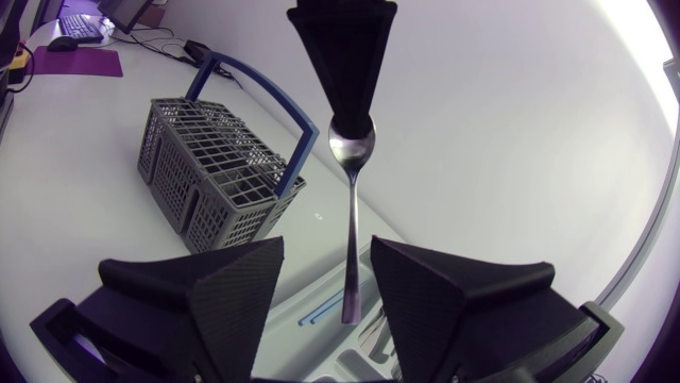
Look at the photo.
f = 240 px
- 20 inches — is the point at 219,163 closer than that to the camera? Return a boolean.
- True
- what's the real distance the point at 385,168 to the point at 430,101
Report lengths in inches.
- 9.9 inches
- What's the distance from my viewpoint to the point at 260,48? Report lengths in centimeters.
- 90.7 centimeters
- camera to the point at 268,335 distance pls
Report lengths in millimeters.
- 237 millimeters
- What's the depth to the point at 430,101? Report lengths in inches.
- 25.7 inches
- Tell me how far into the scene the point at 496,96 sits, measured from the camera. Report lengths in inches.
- 22.0 inches
